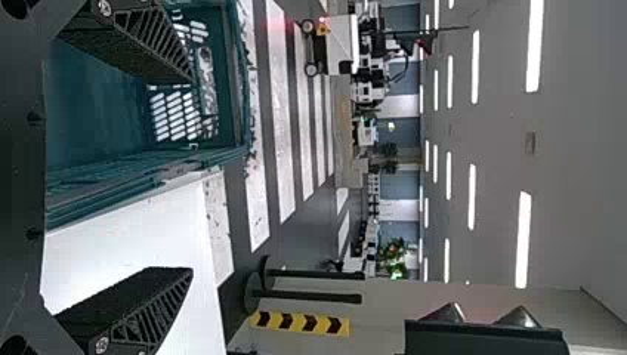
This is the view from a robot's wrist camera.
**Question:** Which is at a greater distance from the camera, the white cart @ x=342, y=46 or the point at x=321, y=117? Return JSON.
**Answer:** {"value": "point at x=321, y=117"}

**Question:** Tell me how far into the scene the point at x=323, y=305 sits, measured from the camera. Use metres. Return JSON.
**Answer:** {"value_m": 2.67}

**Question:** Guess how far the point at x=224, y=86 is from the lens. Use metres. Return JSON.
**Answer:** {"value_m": 0.42}

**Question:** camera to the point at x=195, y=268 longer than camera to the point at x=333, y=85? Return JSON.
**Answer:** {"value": false}

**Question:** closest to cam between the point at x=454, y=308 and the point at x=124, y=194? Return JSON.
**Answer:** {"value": "point at x=124, y=194"}

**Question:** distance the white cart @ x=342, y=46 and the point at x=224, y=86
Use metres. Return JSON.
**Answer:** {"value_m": 4.04}

